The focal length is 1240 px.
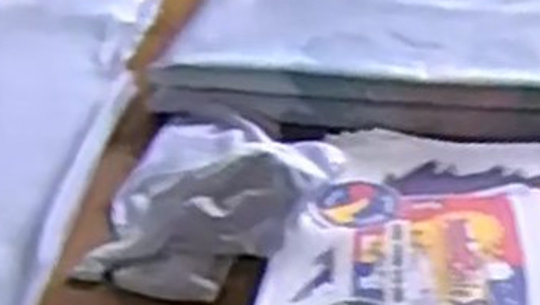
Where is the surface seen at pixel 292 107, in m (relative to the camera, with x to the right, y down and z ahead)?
(0.023, -0.044, 1.237)

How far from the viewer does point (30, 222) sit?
1126 millimetres

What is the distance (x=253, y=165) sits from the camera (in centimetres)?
107.9

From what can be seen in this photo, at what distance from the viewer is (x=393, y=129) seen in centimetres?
119.2

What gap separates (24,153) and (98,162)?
0.07m

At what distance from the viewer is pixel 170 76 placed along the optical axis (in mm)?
1261

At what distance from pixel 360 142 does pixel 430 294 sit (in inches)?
8.91

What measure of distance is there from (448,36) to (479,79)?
0.14m

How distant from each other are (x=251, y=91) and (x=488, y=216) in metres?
0.30

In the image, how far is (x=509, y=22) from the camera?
132.3 centimetres

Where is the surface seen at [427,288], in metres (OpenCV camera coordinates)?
(0.127, 0.110, 0.997)

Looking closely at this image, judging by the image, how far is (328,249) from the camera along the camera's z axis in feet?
3.42

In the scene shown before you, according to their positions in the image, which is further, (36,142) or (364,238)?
(36,142)

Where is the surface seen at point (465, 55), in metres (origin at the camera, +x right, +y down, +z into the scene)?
(0.195, -0.097, 1.234)

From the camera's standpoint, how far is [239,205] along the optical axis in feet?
3.47

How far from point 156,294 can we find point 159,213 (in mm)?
85

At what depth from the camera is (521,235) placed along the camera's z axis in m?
1.07

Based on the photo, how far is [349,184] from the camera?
3.647ft

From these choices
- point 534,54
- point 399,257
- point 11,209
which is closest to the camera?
point 399,257

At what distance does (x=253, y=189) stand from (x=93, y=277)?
158mm

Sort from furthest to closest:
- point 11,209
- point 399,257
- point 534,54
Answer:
point 534,54
point 11,209
point 399,257

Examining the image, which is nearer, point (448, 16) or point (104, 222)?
point (104, 222)

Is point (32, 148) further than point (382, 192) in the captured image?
Yes
